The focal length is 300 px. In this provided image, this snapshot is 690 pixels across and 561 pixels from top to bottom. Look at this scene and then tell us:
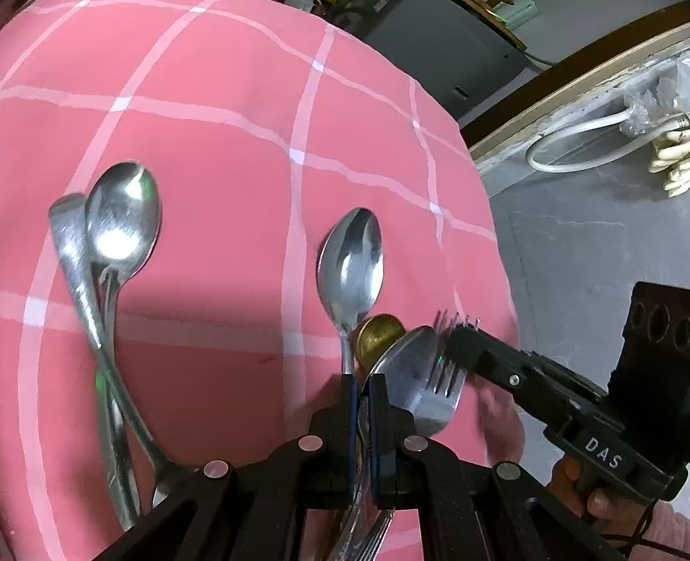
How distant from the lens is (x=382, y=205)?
7.25 inches

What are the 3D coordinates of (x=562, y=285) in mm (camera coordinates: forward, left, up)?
(566, -498, -1)

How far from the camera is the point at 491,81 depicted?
785 millimetres

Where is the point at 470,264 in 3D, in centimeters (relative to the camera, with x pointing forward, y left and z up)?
(21.8, -9.6, 1.4)

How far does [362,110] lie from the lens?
210mm

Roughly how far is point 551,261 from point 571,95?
1.385 feet

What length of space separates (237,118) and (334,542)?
214mm

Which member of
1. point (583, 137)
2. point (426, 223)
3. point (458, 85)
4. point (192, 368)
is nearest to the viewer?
point (192, 368)

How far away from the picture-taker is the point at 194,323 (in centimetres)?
10.6

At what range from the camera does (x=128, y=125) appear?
0.344 feet

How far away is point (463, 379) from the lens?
0.146 metres

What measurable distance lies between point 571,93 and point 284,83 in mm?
701

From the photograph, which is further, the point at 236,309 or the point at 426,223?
the point at 426,223

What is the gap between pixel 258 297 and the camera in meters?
0.123

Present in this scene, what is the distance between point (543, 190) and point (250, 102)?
2.512 feet

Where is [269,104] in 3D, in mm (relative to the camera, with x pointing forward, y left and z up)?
(157, 46, 107)

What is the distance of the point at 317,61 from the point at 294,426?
0.252 m

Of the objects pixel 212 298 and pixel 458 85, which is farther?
pixel 458 85

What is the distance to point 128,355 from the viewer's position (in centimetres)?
8.7

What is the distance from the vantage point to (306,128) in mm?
172

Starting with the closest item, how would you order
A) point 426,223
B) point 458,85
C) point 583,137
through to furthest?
point 426,223
point 583,137
point 458,85

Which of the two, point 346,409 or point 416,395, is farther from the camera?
point 416,395

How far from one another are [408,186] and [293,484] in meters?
0.195
